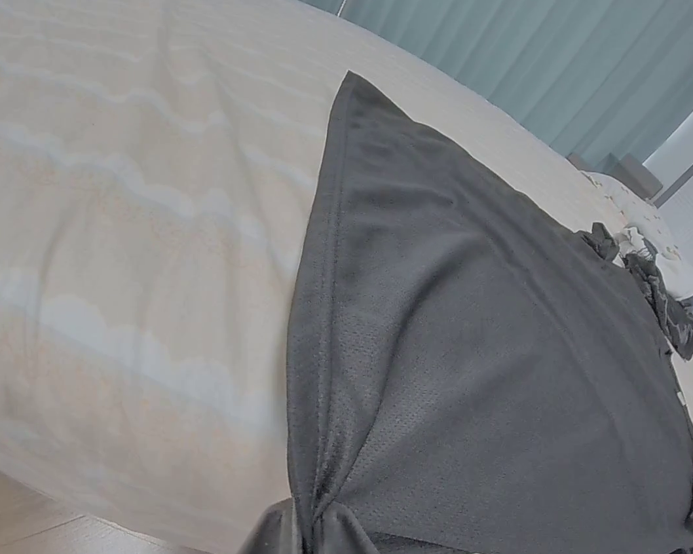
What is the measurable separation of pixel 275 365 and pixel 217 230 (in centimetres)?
6.9

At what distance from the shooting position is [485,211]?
309 mm

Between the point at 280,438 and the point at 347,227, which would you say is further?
the point at 347,227

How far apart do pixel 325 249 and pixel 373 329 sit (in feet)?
0.152

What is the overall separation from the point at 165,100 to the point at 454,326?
0.239 m

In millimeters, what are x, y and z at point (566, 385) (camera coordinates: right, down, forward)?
(160, 72, 216)

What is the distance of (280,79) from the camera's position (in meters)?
0.332

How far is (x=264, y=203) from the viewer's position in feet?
0.590

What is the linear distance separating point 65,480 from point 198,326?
0.117 metres

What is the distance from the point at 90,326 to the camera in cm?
10.1

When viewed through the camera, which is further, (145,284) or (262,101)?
(262,101)

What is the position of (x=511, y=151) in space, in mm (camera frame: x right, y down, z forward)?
(341, -265, 671)

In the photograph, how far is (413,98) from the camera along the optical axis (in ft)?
1.787

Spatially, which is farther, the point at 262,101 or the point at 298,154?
the point at 262,101

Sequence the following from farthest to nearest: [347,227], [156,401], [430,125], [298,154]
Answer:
[430,125]
[298,154]
[347,227]
[156,401]

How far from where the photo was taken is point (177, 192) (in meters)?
0.156

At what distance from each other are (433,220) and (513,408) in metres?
0.138

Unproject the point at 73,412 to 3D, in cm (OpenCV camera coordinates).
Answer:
(-10.1, 4.7, 9.5)

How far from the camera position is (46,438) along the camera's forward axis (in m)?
0.099

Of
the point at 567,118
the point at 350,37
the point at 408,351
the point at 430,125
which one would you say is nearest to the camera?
the point at 408,351

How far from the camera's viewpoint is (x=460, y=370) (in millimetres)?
170

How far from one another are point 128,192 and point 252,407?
0.381 feet

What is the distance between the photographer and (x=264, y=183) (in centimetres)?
19.3
